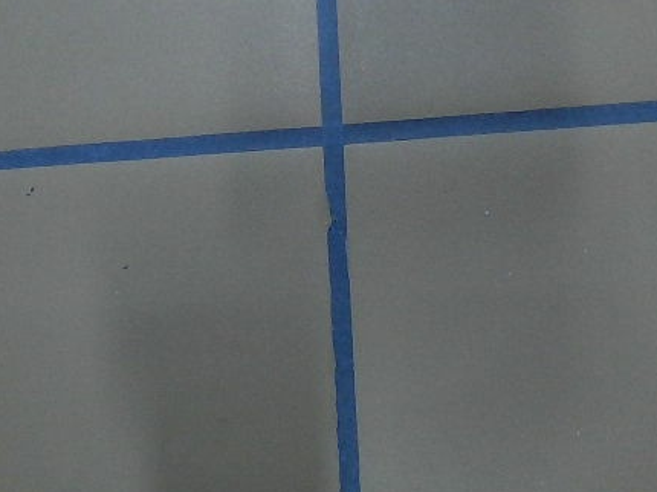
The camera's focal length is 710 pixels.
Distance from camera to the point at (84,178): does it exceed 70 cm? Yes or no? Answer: no
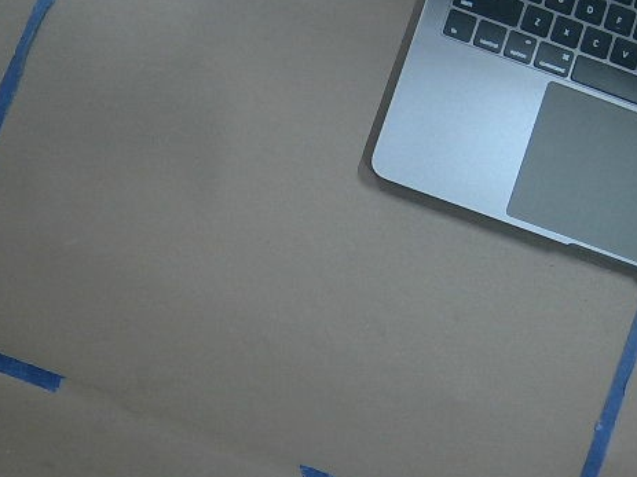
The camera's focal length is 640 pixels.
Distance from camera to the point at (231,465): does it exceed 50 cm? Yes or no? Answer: no
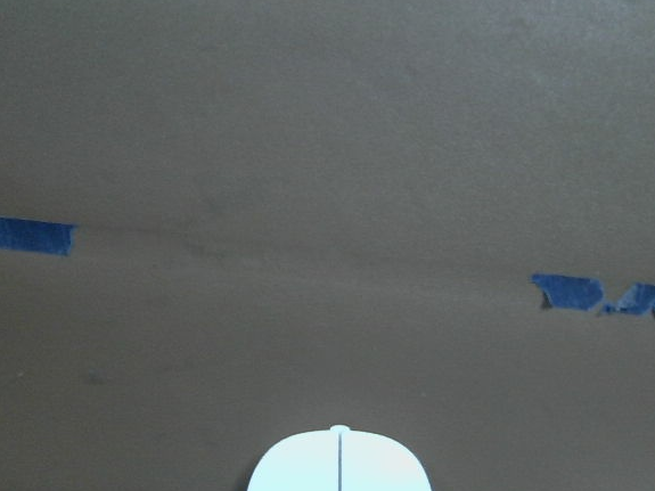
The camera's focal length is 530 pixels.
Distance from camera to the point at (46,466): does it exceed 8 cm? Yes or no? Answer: yes
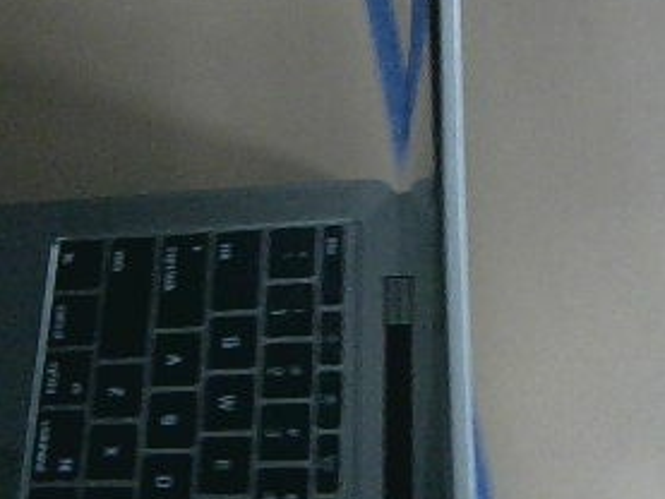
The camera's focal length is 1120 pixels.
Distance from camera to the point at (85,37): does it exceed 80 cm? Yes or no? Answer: no
